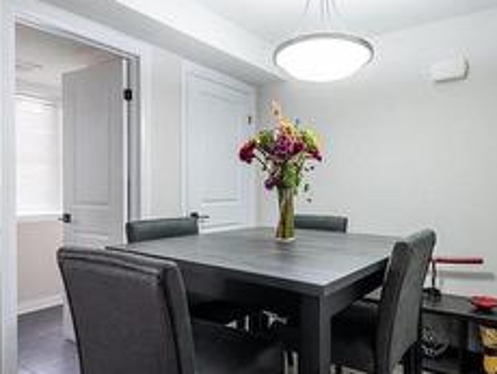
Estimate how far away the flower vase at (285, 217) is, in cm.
189.7
